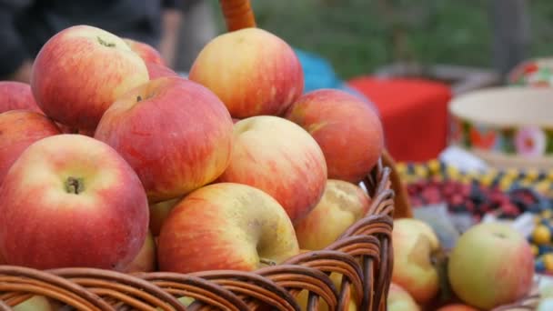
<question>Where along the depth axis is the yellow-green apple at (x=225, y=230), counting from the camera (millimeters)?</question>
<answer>596 millimeters</answer>
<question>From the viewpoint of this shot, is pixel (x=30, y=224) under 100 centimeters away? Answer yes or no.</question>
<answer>yes</answer>
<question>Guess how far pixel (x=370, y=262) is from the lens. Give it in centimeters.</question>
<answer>61.9 centimeters</answer>
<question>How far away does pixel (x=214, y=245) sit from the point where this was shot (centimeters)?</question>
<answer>59.2 centimeters</answer>
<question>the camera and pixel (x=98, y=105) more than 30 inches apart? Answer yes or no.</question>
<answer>no</answer>
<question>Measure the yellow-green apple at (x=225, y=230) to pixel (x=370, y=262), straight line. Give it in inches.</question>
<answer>3.3 inches</answer>
